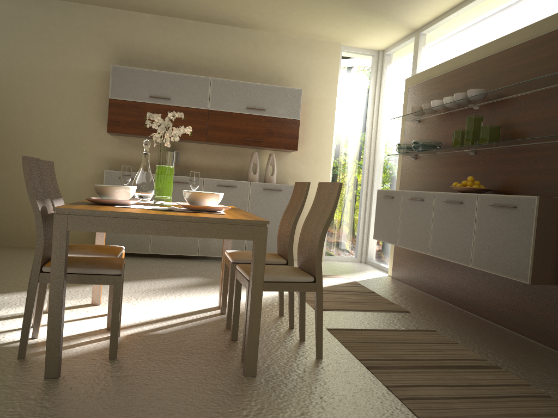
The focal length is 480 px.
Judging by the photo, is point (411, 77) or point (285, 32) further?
point (285, 32)

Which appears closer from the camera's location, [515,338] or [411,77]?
[515,338]

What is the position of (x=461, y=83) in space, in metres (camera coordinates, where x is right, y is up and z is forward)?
(1.74, 1.20, 4.59)

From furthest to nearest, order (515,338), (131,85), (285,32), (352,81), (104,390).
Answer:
(352,81)
(285,32)
(131,85)
(515,338)
(104,390)

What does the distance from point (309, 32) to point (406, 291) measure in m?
3.49

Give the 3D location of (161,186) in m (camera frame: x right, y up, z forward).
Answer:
(-0.74, 0.14, 3.01)

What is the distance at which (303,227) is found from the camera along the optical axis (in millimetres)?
3027

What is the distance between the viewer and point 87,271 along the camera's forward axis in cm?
246

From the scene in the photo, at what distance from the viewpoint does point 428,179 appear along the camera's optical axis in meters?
5.08

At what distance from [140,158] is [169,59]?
130 centimetres

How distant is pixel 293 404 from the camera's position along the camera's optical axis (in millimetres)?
2151

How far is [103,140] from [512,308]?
4832 mm

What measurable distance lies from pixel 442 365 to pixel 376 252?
12.4ft

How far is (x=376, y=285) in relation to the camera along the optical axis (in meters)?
5.20

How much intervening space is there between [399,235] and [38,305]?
3.37 metres

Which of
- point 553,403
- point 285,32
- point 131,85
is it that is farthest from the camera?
point 285,32

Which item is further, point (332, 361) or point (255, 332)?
point (332, 361)

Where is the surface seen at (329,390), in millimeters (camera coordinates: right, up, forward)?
(244, -879, 2336)

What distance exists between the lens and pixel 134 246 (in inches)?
228

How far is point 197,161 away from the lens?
245 inches

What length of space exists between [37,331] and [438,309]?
125 inches

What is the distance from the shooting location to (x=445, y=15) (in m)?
5.23

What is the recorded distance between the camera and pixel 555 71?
3464mm
